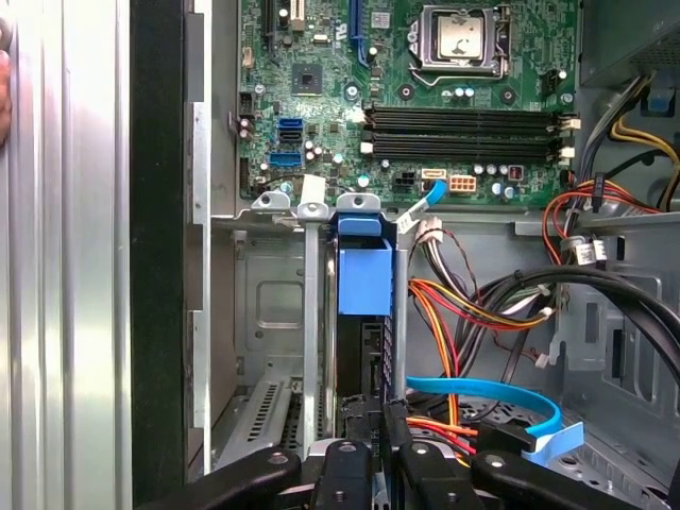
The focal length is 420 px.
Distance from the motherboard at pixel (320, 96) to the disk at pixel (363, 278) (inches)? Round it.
Roughly 7 inches
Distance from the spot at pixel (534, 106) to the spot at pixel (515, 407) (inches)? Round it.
Roughly 9 inches
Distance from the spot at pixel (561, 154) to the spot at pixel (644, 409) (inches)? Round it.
Roughly 7 inches
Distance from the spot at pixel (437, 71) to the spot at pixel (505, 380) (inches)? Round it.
Roughly 9 inches
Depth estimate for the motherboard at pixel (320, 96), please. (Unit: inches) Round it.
Roughly 12 inches
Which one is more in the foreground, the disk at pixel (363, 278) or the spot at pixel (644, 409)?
The disk at pixel (363, 278)
